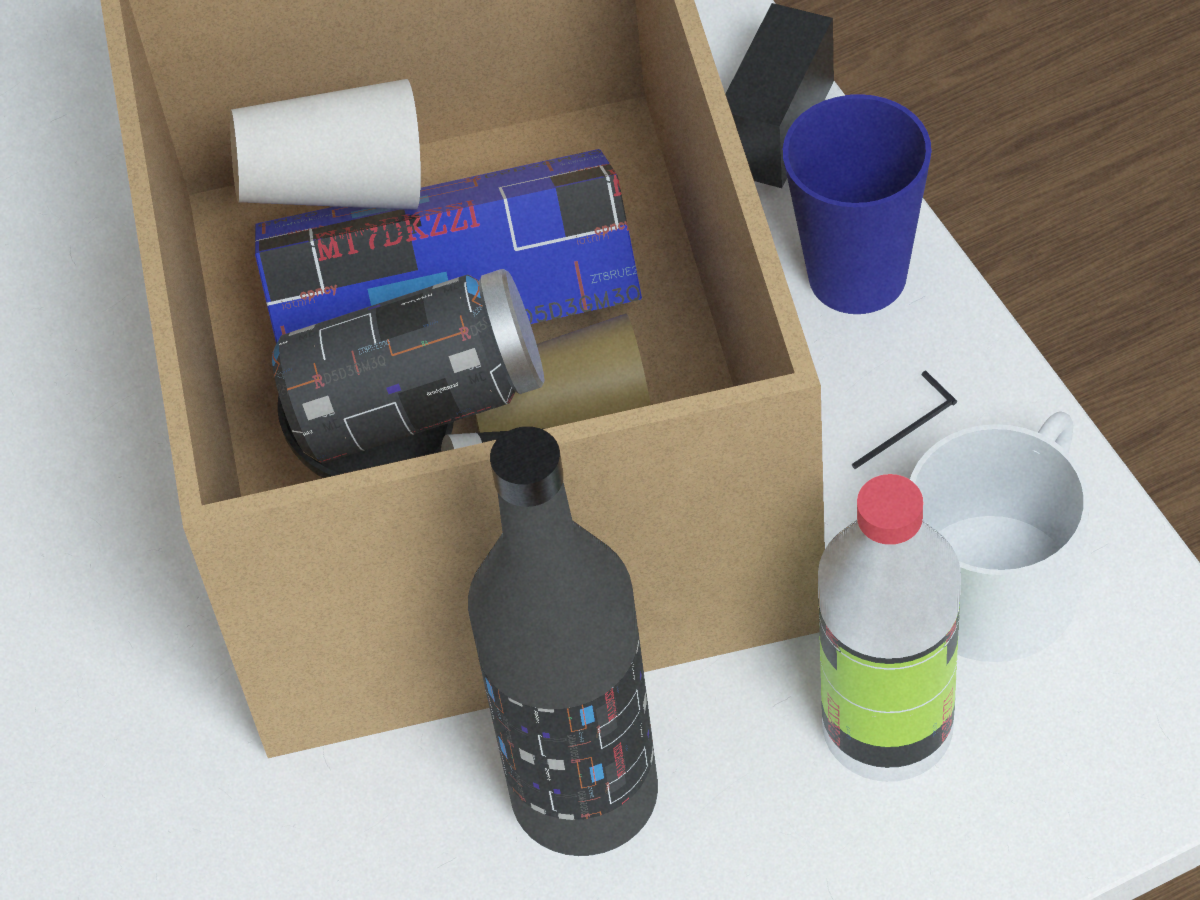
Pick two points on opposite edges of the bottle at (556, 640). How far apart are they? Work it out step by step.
Actual span ≈ 7.4 cm
Edge pixels: (478, 656), (637, 625)
Apparent span = √((637 - 478)² + (656 - 625)²) = 162 px
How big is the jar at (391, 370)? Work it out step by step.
Actual span ≈ 13.1 cm
Edge pixels: (282, 406), (530, 325)
Apparent span = √((530 - 282)² + (406 - 325)²) = 261 px
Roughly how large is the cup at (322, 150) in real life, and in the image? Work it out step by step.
Actual span ≈ 9.9 cm
Edge pixels: (232, 158), (418, 143)
Apparent span = √((418 - 232)² + (158 - 143)²) = 187 px
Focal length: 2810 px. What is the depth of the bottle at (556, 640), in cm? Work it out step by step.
Distance = focal length × actual span / apparent span = 2810 × 7.4 / 162 = 128.4 cm
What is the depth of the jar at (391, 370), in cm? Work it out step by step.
Distance = focal length × actual span / apparent span = 2810 × 13.1 / 261 = 141.0 cm
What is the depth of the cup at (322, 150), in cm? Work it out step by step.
Distance = focal length × actual span / apparent span = 2810 × 9.9 / 187 = 148.8 cm
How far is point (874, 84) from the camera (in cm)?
284.1
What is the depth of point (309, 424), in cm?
141.2
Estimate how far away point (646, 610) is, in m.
1.427
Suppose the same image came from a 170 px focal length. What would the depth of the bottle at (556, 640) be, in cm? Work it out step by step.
Distance = focal length × actual span / apparent span = 170 × 7.4 / 162 = 7.8 cm
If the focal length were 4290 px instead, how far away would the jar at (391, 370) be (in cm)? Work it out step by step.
Distance = focal length × actual span / apparent span = 4290 × 13.1 / 261 = 215.3 cm
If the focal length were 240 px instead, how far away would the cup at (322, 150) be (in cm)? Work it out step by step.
Distance = focal length × actual span / apparent span = 240 × 9.9 / 187 = 12.7 cm
